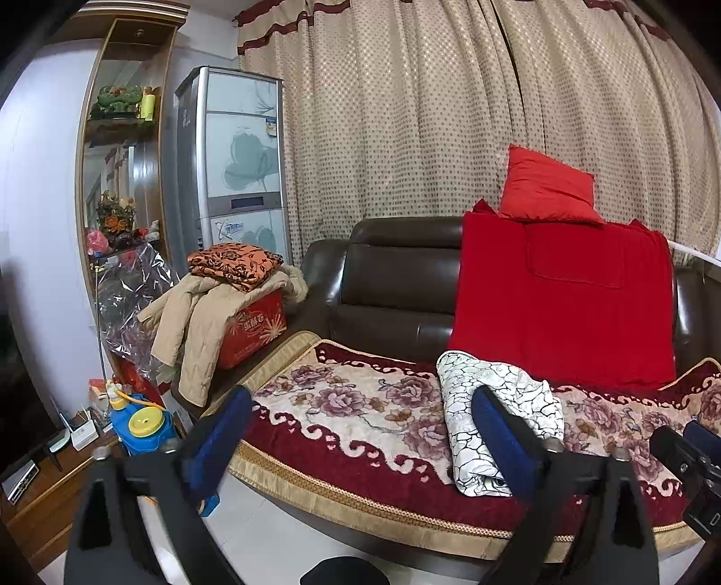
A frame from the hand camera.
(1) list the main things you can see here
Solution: sofa, curtains, fridge, coat, cushion, blankets, display shelf, blue sprayer
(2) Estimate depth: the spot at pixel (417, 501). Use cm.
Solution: The camera is 38.7 centimeters from the spot at pixel (417, 501).
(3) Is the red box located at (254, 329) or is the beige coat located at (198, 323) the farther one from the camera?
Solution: The red box is the more distant one.
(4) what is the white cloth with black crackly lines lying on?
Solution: it's lying on the flower-patterned cover on the sofa seat.
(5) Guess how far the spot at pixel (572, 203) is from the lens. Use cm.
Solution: That's 70.3 centimeters.
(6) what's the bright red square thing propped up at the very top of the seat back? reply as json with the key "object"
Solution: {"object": "pillow"}
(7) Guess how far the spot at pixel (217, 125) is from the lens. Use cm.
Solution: Maybe 86.1 centimeters.
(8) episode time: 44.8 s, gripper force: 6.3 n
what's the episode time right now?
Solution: the episode time is 44.8 s.
